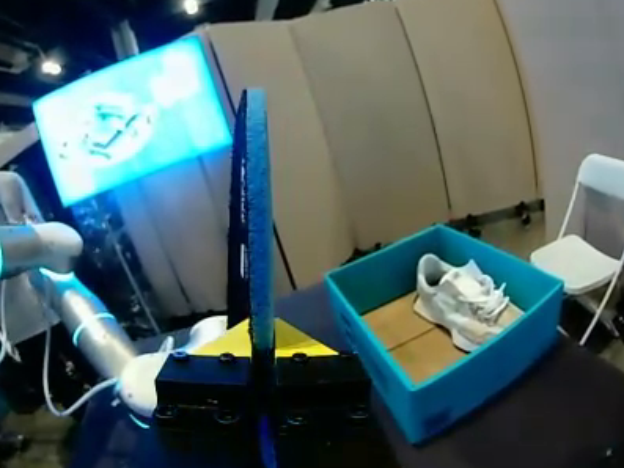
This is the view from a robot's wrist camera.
What is the Euclidean distance between point 211,104 and point 318,223? I need it in m. No need to be exact. Just the number.
1.0
How far is it from point 217,305 over to point 519,84? I need it in m. No need to be exact. Just the number.
2.8
I'd like to know which is nearer the camera: point 461,302 or point 211,104.
point 461,302
Point 461,302 to point 348,79, how far? I need it in m. No need to be exact. Just the number.
2.0
For point 135,354 and point 519,84, which is farther from the camera?
point 519,84
Let me know the depth of point 318,223. I need it in m. No need to be exact. Just the number.
2.2
